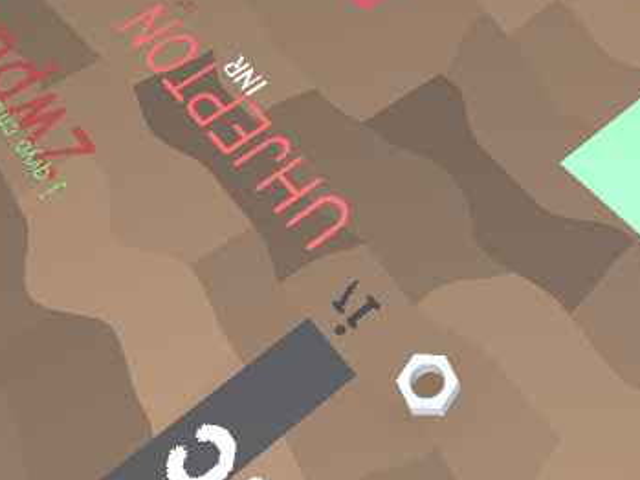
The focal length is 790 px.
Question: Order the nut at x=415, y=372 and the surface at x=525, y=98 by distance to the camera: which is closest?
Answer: The nut at x=415, y=372 sits closer.

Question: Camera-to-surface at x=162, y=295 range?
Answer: It's 0.282 m away.

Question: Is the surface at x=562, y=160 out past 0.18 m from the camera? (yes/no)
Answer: Yes.

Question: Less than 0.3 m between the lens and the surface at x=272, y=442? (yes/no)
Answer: Yes.

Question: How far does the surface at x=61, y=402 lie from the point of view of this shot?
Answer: Maybe 0.273 m.

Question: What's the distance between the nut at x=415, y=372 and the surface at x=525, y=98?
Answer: Around 0.113 m, point to point.

